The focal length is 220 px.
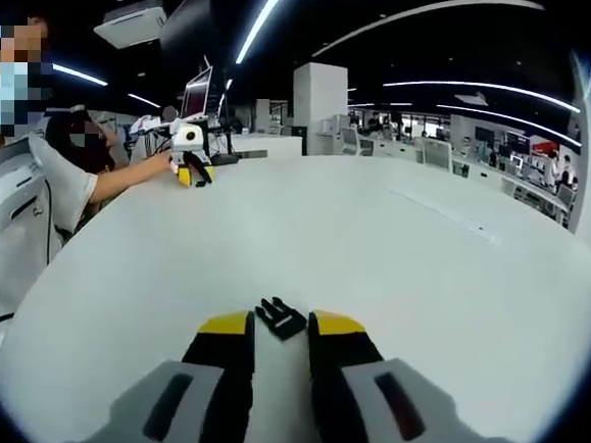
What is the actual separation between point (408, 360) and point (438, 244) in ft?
0.636

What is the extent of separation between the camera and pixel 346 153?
3.564 metres

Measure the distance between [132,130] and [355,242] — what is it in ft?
3.692

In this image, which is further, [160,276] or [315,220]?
[315,220]

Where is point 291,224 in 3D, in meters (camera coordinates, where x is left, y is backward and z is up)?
(0.005, -0.280, -0.003)

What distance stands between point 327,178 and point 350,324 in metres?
0.468

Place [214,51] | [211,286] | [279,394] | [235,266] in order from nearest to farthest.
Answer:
[279,394] → [211,286] → [235,266] → [214,51]

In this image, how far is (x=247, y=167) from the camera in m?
0.631

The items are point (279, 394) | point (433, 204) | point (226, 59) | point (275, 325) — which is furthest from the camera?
point (226, 59)

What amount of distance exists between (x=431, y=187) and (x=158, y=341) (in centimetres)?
65.7

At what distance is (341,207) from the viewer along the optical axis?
346 millimetres

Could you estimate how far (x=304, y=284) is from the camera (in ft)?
0.571

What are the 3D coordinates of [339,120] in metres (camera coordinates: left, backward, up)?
(-0.881, -3.871, 1.971)

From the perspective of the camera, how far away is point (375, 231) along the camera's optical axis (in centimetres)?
27.3

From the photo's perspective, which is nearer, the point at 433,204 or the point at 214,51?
the point at 433,204

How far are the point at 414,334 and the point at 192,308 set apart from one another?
0.531 feet

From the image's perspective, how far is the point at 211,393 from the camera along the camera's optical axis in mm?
46

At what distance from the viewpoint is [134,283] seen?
147 millimetres

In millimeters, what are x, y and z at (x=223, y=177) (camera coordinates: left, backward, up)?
(181, -514, 112)

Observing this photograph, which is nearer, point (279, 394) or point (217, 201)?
point (279, 394)

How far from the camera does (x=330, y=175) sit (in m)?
0.569

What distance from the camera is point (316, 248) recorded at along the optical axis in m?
0.227

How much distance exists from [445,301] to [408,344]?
6.7cm
